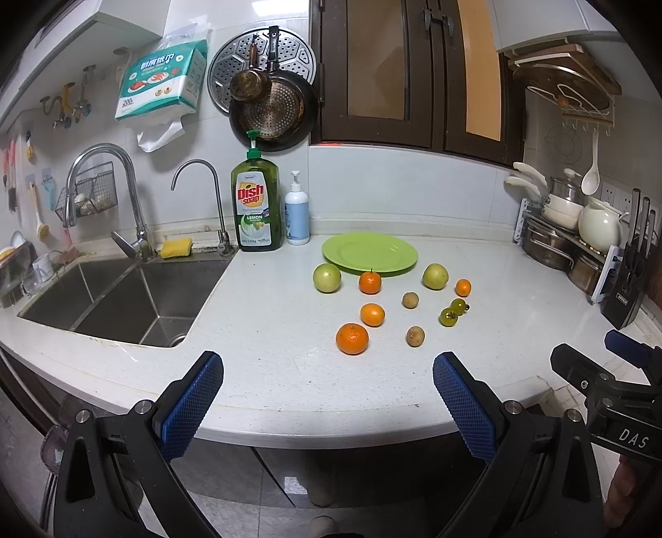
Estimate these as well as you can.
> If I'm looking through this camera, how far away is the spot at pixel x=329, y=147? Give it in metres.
0.601 metres
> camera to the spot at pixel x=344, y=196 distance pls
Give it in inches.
26.5 inches
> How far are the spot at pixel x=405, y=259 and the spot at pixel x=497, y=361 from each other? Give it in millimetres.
309 millimetres
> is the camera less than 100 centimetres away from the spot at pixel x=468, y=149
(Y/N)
Y
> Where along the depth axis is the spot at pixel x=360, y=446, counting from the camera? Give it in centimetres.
23.1 centimetres
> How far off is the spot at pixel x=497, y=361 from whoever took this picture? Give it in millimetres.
294 millimetres
